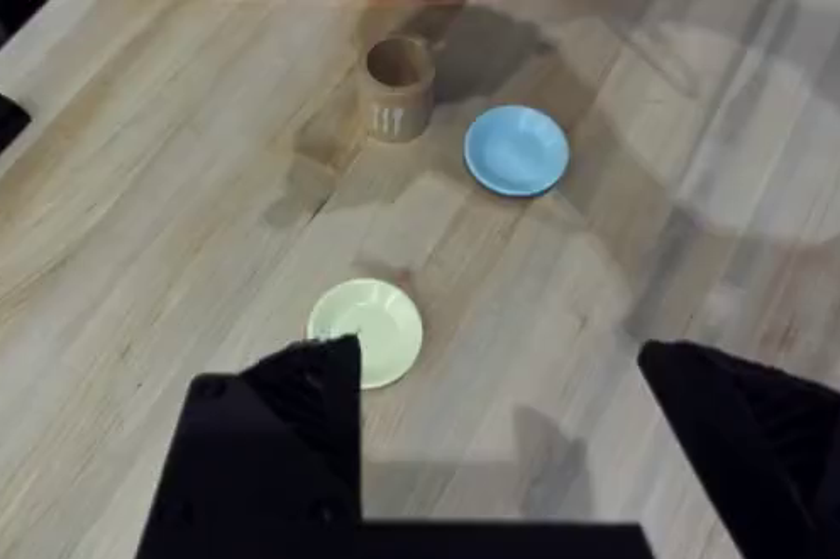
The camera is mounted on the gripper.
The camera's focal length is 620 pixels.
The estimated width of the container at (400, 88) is 5.0 centimeters.
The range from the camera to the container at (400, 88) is 43.6 centimeters.
